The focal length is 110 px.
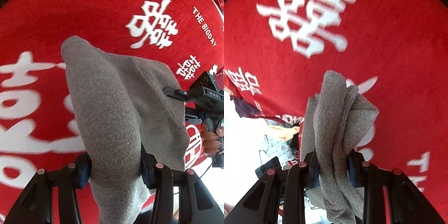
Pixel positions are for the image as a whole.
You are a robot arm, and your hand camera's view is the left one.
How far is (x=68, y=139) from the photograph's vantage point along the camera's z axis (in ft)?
0.617

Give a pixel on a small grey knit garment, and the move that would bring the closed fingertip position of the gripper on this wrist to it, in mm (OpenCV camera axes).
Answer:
[115,106], offset (0, -44, -37)

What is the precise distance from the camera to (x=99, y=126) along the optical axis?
0.287 feet

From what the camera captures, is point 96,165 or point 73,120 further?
point 73,120

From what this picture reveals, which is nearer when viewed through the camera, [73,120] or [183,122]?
[183,122]

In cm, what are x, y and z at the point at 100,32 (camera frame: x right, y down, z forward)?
(-2.9, -19.8, 20.9)

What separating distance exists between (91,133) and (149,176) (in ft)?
0.195

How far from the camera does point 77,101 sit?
0.096 m

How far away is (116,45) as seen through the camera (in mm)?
250

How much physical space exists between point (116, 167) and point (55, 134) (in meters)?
0.149

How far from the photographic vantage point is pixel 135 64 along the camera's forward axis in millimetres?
159

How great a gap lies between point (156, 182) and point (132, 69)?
157 mm

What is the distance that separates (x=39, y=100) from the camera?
18.0cm

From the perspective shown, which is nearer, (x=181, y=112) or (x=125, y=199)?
(x=125, y=199)

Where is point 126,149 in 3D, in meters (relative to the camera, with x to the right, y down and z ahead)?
(0.012, 0.032, 0.085)

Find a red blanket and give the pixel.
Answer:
(28, 31)

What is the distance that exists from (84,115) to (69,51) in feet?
0.285

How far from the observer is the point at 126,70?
0.160 metres

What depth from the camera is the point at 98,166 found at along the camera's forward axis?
0.273 feet
